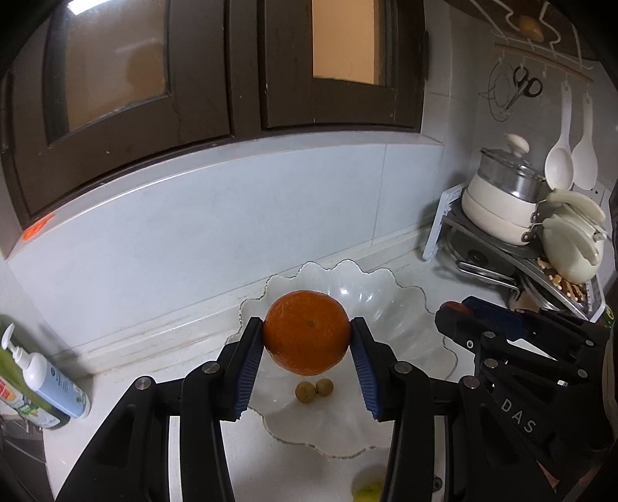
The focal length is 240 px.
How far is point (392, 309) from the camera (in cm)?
34.4
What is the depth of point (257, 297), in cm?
36.7
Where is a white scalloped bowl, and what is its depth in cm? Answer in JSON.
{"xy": [335, 424], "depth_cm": 23.3}
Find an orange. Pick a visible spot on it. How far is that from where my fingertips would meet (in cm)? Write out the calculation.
Where the fingertips would meet: at (306, 324), depth ≈ 13.1 cm
Orange: at (305, 335), depth ≈ 10.1 cm
Forward = object depth - fingertip depth = 10.1 - 13.1 = -3.0 cm
Right of the fingertips ≈ 0.0 cm
Down from the fingertips ≈ -0.3 cm
Distance = √(forward² + right² + down²) = √((-3.0)² + 0.0² + (-0.3)²) = 3.0 cm
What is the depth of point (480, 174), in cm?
33.1
